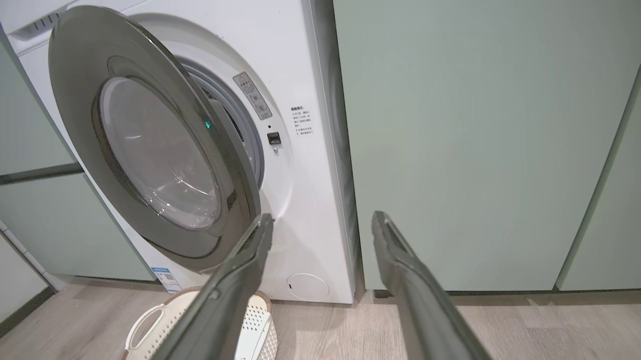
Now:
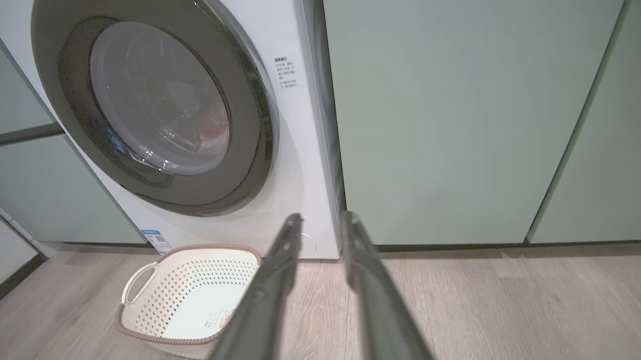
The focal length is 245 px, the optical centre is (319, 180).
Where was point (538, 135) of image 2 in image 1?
[561, 178]
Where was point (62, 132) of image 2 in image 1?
[81, 171]
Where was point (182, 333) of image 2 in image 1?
out of view
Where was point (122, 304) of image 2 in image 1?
[126, 350]
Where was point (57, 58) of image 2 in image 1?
[83, 103]
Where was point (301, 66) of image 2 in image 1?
[317, 114]
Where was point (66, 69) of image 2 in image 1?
[90, 113]
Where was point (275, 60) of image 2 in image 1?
[292, 109]
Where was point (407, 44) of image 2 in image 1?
[421, 91]
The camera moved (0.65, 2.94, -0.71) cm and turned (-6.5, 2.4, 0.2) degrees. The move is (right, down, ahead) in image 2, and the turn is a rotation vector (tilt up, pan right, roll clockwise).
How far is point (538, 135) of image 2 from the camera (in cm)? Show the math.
Match in image 1: (561, 178)
Lens distortion: too large to triangulate
Estimated depth ≈ 41.5 cm
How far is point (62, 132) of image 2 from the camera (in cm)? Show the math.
Match in image 1: (81, 171)
Lens distortion: too large to triangulate
Estimated depth ≈ 56.0 cm
